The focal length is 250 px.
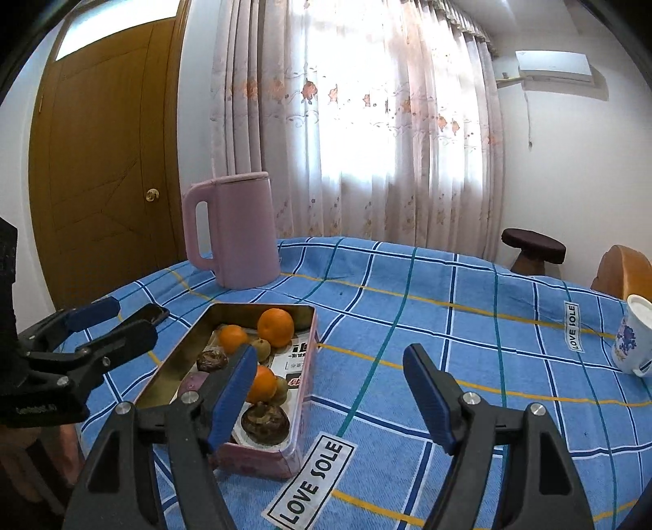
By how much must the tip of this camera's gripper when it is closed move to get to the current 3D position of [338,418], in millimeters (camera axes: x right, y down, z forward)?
(8, 91, 78)

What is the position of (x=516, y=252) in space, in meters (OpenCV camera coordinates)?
(1.790, -0.272, 1.885)

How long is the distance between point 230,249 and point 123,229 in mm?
780

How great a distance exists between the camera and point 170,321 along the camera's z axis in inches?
13.81

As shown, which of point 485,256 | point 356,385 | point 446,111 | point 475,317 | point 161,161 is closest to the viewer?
point 356,385

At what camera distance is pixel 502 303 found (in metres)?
0.332

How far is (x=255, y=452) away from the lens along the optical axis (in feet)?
0.443

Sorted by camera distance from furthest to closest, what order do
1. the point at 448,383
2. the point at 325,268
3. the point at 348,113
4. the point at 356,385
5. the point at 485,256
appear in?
the point at 485,256, the point at 348,113, the point at 325,268, the point at 356,385, the point at 448,383

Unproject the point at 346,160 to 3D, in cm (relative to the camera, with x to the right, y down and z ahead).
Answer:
(8.9, -62.1, 118.2)

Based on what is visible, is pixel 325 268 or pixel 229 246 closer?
pixel 229 246

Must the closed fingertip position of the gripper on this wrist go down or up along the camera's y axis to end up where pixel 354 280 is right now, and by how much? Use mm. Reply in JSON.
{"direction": "up", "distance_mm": 37}

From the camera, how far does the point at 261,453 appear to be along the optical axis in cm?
13.5

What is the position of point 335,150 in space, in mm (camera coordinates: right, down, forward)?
(31, -638, 1111)

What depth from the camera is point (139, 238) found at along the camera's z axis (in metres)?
0.845

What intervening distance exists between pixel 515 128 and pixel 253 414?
2.796 metres

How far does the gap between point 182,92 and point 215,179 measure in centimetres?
86.5

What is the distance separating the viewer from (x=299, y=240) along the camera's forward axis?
56.4 cm

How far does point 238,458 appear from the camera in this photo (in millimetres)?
143

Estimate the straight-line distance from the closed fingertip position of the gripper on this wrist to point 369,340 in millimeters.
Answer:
195

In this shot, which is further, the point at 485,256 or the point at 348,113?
the point at 485,256

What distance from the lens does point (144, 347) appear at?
0.108 m

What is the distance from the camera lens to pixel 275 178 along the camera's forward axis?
1.019 metres

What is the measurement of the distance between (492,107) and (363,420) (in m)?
2.585

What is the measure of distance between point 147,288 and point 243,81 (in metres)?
0.912

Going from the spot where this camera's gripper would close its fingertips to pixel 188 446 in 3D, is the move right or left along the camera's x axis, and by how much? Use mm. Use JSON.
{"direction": "left", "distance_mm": 40}

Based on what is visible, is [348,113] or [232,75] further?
[348,113]

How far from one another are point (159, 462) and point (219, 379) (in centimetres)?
17.3
